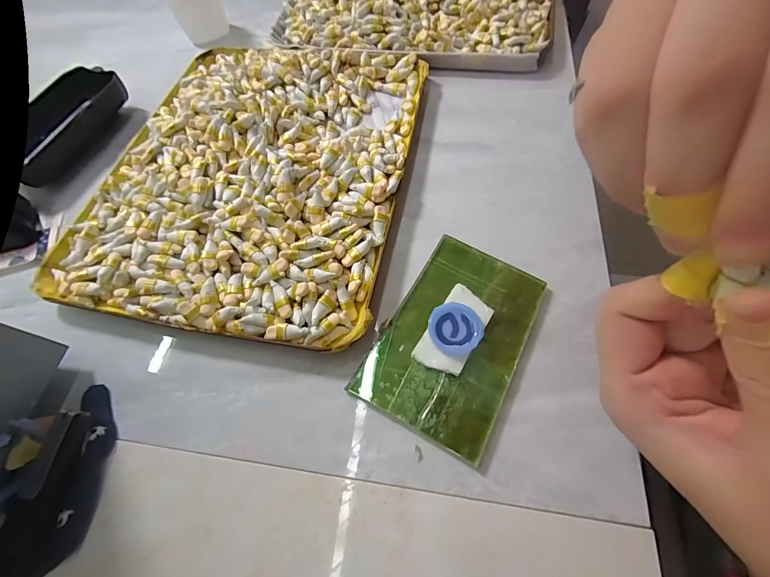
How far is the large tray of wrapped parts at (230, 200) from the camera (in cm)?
23.0
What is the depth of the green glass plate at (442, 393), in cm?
17.7
